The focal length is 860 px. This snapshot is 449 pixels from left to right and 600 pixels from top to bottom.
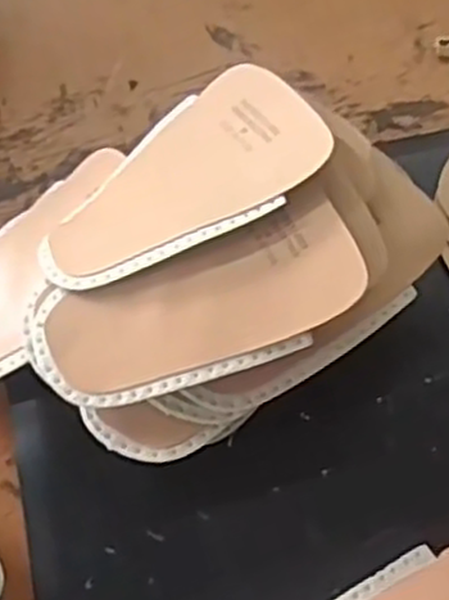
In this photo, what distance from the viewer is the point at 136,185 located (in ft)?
1.267

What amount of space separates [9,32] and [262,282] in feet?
0.819

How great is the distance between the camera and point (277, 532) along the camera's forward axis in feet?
1.177

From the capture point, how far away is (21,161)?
46.0 centimetres

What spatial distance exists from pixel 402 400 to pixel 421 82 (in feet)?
0.630

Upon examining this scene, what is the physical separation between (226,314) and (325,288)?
41mm

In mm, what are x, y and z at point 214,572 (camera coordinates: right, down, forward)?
(-3, 108, 355)

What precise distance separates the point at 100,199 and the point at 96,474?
0.389 feet

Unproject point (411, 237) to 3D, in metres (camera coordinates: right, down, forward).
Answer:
(0.080, -0.027, 0.361)

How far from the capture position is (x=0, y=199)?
451 mm

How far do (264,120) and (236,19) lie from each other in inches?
5.77

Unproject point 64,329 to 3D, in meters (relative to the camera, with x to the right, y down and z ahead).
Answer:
(-0.064, 0.011, 0.357)

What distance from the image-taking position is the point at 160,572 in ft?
1.167

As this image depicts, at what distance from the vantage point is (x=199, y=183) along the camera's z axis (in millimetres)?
371

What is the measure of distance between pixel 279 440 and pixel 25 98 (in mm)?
239

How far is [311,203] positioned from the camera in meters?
0.353

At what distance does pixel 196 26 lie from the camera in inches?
19.40

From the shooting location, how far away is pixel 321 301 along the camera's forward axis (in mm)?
339
